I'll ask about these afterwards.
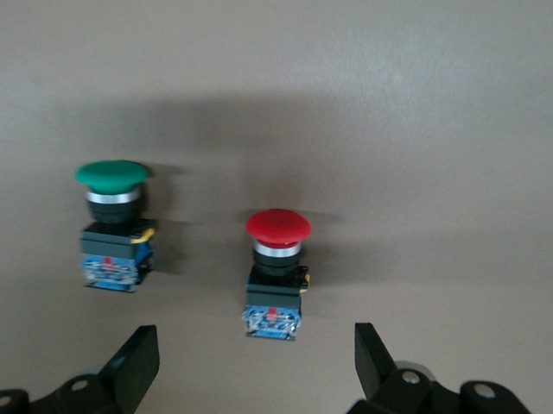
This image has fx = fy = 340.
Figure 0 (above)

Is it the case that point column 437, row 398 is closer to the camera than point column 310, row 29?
Yes

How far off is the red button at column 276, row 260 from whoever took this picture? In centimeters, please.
Its depth is about 20.3 centimetres.

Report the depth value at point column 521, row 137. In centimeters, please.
Roughly 20.1 centimetres.

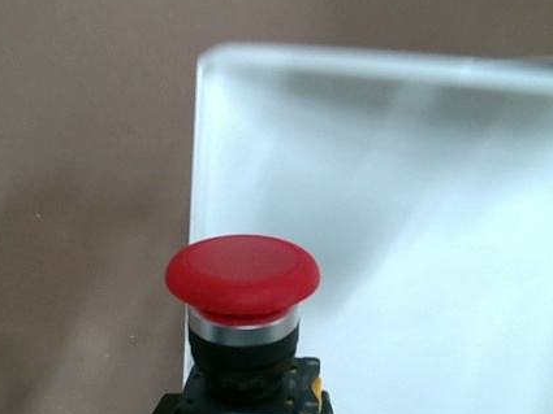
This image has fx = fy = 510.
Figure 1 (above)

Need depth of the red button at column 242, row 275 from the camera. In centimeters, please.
Its depth is about 12.7 centimetres.

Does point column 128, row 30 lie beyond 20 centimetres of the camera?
Yes

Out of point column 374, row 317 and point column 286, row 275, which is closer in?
Point column 286, row 275 is in front.

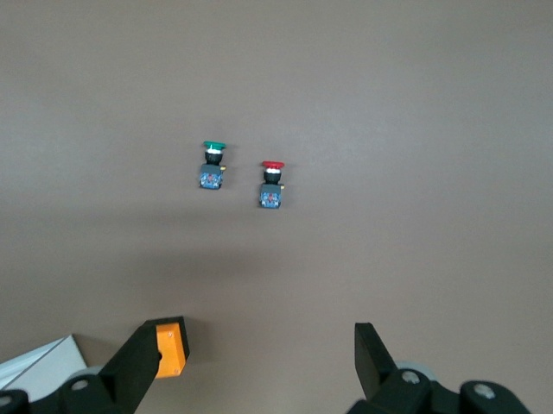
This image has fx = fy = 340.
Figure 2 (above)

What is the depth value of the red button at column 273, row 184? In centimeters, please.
Close to 57.1 centimetres.

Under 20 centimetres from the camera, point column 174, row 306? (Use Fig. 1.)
No

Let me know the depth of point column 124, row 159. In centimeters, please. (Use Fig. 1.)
Roughly 33.4 centimetres from the viewpoint.

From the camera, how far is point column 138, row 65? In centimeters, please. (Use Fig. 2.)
About 56.7 centimetres from the camera.

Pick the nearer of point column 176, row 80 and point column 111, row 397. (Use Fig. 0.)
point column 111, row 397

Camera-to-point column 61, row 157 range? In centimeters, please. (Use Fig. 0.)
That's 22.2 centimetres.

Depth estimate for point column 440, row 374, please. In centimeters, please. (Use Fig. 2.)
I'd estimate 63.4 centimetres.

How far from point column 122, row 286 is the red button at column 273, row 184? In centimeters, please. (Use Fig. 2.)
Roughly 33.7 centimetres in a straight line.

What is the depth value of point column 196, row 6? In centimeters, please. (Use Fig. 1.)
Roughly 31.4 centimetres.

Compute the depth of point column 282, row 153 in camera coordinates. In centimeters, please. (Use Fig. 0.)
21.2 centimetres or so.

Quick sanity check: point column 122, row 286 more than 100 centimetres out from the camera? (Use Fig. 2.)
No

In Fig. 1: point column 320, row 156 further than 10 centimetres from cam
Yes

